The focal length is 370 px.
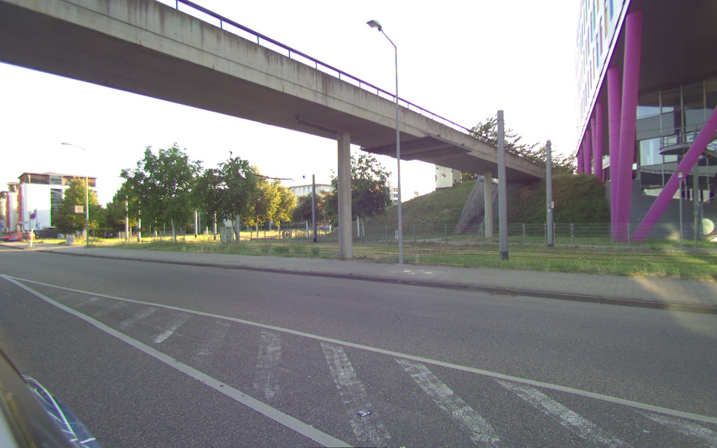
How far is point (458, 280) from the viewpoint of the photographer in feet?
33.6

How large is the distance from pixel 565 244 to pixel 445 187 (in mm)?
26001

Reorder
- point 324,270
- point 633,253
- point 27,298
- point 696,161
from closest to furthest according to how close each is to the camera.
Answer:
point 27,298, point 324,270, point 633,253, point 696,161

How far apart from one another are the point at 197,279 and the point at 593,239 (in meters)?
25.1

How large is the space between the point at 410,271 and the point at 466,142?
47.6 feet

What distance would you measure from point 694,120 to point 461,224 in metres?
19.5

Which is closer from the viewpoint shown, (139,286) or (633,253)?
(139,286)

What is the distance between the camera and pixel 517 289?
8.80 meters

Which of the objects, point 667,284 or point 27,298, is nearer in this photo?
point 27,298

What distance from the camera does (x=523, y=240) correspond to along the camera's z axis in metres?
26.0

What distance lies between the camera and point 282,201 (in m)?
58.7

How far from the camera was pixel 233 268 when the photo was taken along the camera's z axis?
48.9ft

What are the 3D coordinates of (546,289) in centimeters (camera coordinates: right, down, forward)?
(448, 150, 862)

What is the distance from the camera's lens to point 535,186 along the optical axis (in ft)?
124

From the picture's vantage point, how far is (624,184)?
2262cm

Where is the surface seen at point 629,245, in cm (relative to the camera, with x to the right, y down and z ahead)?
(1600, 128, 2159)

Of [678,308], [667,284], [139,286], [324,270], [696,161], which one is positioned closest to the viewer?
[678,308]

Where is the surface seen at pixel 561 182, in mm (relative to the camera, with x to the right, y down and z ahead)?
(19988, -3751, 35628)

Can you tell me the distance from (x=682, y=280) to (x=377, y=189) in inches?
1043

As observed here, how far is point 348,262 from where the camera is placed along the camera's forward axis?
15.5 metres

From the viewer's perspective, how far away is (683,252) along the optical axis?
696 inches

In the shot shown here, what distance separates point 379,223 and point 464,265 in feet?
103
